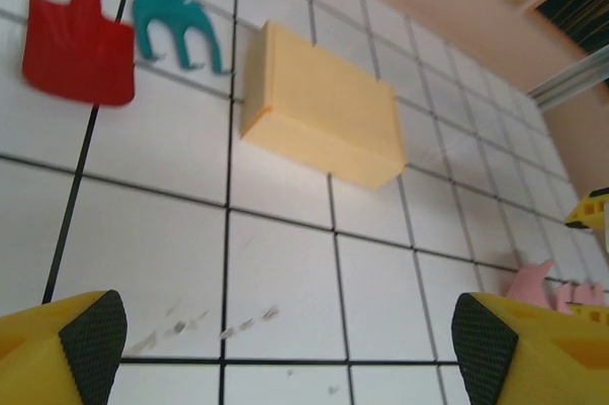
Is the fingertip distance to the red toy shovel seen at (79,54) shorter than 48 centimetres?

Yes.

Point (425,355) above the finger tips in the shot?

No.

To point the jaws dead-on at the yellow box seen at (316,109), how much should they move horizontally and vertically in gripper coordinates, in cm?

Right 2.4 centimetres, then down 3.3 centimetres.

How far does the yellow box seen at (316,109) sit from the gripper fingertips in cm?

24.9 centimetres.

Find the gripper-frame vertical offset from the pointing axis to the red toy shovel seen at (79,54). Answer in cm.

Up 2.1 centimetres.

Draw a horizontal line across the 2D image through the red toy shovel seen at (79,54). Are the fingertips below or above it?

Below.

